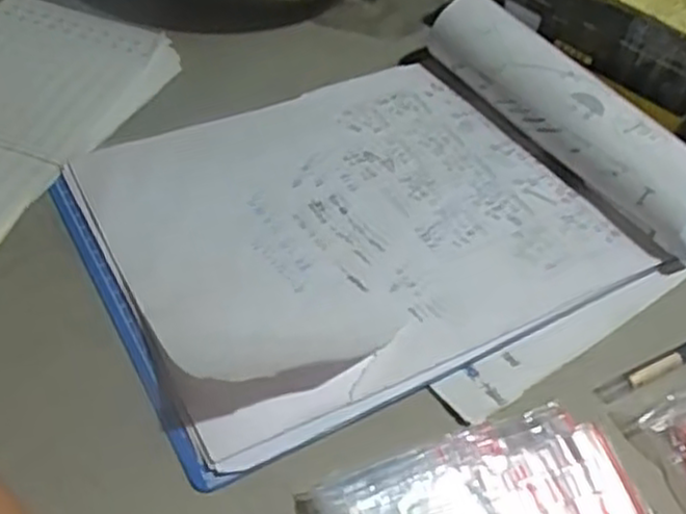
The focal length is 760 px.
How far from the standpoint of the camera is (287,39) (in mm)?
577

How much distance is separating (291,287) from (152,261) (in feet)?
0.248

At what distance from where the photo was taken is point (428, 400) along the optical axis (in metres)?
0.364

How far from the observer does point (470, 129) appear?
0.497m

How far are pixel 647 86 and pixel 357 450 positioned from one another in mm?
314

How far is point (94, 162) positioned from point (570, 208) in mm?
282

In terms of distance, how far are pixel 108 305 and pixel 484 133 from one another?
261 mm

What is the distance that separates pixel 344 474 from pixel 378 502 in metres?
0.021

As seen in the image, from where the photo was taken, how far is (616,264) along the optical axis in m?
0.430

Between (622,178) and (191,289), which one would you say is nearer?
(191,289)

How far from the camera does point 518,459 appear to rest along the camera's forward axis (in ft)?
1.103

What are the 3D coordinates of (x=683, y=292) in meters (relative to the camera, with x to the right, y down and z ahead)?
(0.183, 0.019, 0.425)

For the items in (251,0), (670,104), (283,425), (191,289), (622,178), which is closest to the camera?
(283,425)

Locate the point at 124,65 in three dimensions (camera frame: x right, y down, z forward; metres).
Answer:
(-0.155, -0.136, 0.526)

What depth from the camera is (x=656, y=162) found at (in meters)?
0.434

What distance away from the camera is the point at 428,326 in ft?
1.274

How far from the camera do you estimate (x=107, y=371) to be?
35.3 cm

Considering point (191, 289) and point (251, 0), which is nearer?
point (191, 289)

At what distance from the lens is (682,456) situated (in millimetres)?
358

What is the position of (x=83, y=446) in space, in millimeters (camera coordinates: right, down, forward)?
(-112, 82, 323)

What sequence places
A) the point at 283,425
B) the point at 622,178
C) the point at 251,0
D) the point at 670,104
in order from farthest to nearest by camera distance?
the point at 251,0
the point at 670,104
the point at 622,178
the point at 283,425

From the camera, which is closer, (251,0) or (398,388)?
(398,388)

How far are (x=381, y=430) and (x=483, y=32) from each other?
0.278m
